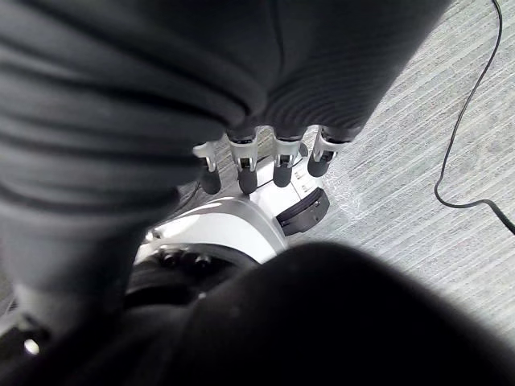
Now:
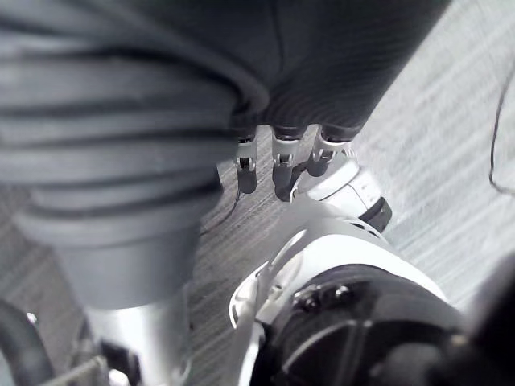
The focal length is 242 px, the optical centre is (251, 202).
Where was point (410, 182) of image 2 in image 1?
[369, 185]
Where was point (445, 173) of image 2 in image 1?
[401, 179]
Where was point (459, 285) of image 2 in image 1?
hidden
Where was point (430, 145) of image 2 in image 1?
[390, 152]
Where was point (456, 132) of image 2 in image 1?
[415, 142]
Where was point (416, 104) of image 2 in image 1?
[381, 111]
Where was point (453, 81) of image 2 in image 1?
[417, 93]
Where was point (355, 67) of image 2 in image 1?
on the gripper
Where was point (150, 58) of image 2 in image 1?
on the gripper
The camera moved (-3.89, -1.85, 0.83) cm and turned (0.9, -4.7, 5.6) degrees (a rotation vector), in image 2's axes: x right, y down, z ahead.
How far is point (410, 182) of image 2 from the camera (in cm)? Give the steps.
In image 1: (369, 185)
Lens distortion: small
Corrected for the turn = (369, 185) rotated by (-0.9, 4.7, -5.6) degrees = (392, 175)
Disparity in x = 392 - 410 = -18 px
Pixels from centre = 392 - 251 = 141 px
Depth = (focal length · move right - pixels from centre · move ahead) / disparity = (242 · (-3.89) - 141 · 0.83) / (-18) = (-941.38 - 117.03) / (-18) = -1058.41 / (-18) = 58.8 cm
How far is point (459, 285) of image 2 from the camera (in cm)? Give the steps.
In image 1: hidden, so can't triangulate
Estimated depth ≈ 64.3 cm
